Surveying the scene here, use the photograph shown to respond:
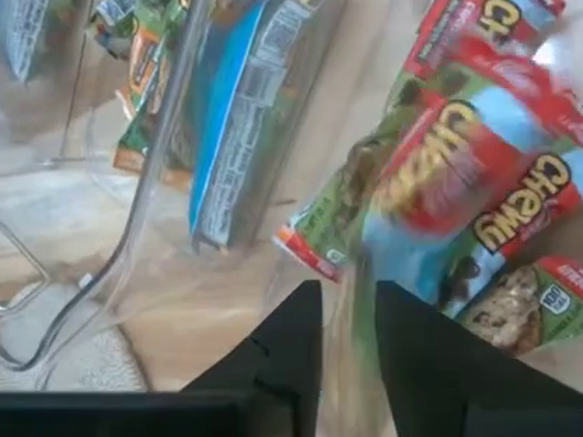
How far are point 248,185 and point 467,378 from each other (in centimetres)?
15.4

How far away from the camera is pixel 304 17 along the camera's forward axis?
0.584 feet

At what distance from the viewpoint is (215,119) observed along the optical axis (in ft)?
0.649

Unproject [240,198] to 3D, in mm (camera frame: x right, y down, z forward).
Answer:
(-23, -9, 205)

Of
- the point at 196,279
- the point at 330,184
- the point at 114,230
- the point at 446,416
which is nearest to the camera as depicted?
the point at 446,416

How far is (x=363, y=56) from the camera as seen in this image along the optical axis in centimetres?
18.7

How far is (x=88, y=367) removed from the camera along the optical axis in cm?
31.9

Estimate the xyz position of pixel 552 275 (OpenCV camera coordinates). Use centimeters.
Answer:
(8.2, 1.8, 14.0)

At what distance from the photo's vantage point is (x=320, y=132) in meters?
0.201

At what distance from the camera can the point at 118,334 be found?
11.85 inches

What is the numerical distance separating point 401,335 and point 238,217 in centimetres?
13.7

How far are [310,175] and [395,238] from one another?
0.079m

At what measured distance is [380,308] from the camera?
0.315 feet

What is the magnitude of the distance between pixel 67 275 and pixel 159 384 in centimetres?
10.9

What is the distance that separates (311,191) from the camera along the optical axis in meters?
0.207

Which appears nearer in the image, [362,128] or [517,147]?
[517,147]

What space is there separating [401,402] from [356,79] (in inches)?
5.52

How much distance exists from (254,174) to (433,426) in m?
0.147

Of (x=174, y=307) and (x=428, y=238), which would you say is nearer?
(x=428, y=238)

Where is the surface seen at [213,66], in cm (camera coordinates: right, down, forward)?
(-3.3, -6.5, 19.5)

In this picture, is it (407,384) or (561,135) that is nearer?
(407,384)

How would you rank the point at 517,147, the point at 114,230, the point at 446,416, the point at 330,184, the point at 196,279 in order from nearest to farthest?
the point at 446,416 < the point at 517,147 < the point at 330,184 < the point at 196,279 < the point at 114,230

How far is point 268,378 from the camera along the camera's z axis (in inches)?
2.41
